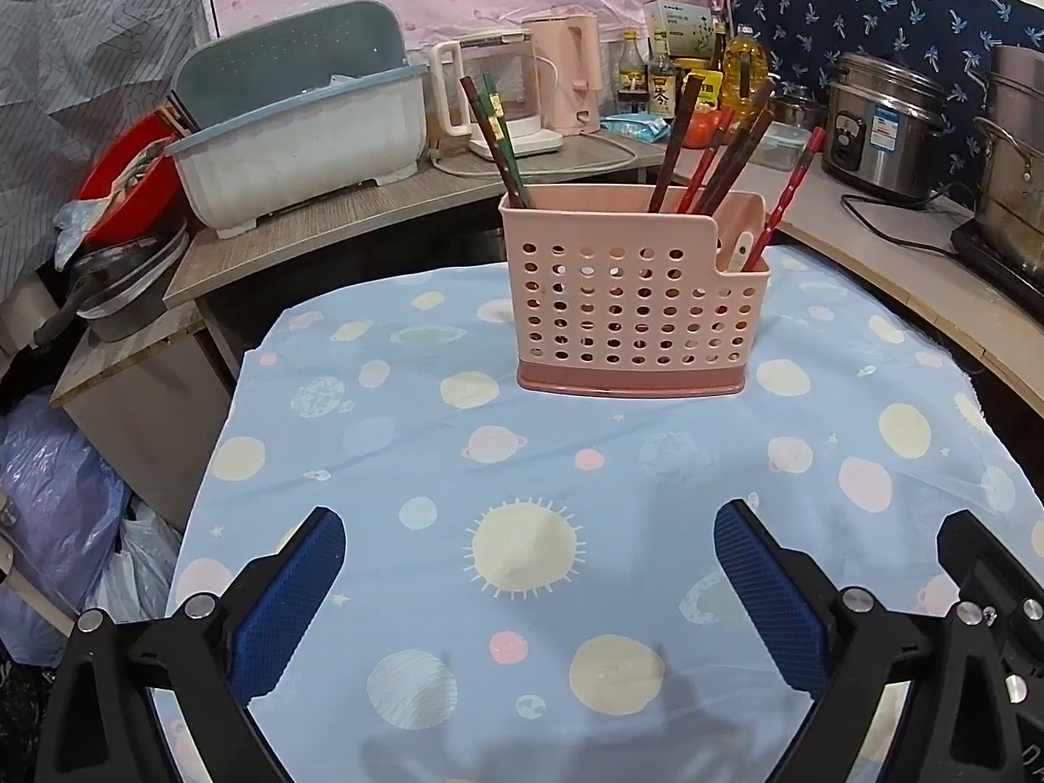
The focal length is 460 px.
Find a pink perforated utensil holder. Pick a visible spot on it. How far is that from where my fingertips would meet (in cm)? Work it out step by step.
Where the fingertips would meet: at (524, 491), depth ≈ 13.1 cm
Pink perforated utensil holder: at (626, 299), depth ≈ 30.2 cm
Ahead = object depth − fingertip depth = 30.2 − 13.1 = 17.1 cm
Right of the fingertips ≈ 6.8 cm
Down from the fingertips ≈ -8.3 cm
Distance = √(ahead² + right² + down²) = √(17.1² + 6.8² + (-8.3)²) = 20.2 cm
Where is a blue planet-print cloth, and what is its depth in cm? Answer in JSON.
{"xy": [530, 640], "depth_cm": 21.3}
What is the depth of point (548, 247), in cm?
28.8
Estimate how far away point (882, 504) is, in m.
0.240
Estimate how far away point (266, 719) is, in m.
0.169
